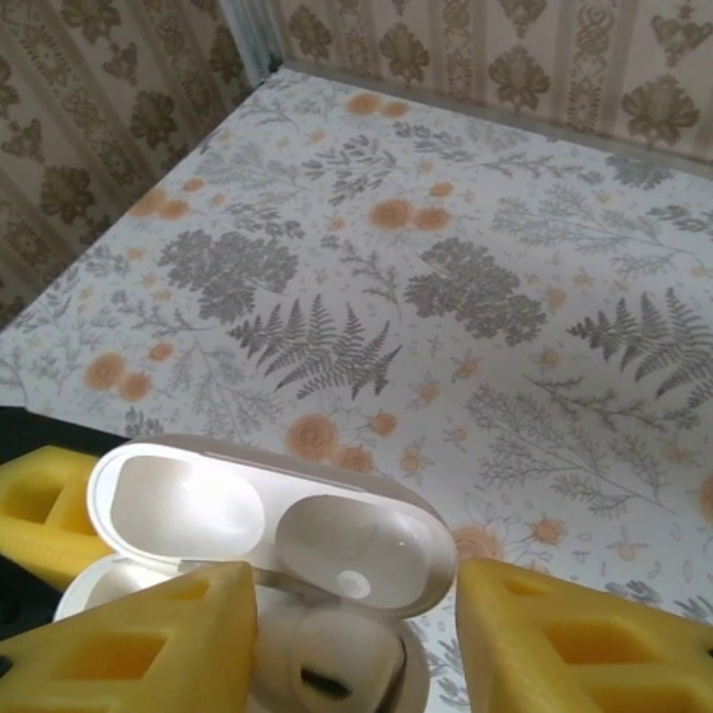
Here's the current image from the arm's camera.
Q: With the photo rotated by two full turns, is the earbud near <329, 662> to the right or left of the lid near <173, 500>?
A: right
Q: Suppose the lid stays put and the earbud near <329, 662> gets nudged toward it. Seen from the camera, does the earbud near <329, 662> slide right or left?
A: left
